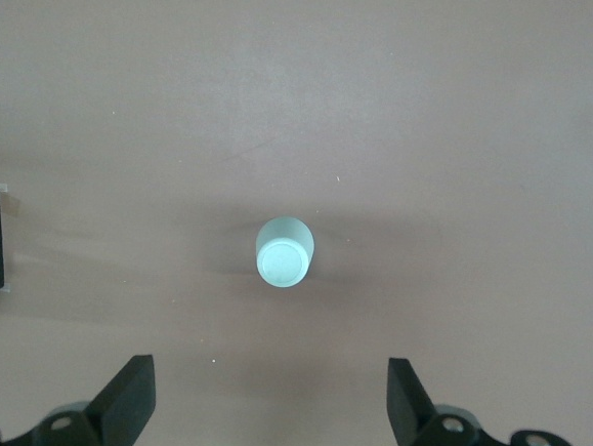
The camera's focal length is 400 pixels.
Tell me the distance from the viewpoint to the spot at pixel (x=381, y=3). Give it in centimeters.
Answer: 46.3 cm
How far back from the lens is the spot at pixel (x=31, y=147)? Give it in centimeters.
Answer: 49.4 cm
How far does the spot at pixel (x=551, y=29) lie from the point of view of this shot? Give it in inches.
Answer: 18.4 in
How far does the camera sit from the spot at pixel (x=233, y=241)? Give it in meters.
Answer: 0.516 m
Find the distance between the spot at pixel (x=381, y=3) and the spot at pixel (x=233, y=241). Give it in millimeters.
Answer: 340 mm
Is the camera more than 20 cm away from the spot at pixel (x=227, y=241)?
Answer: yes
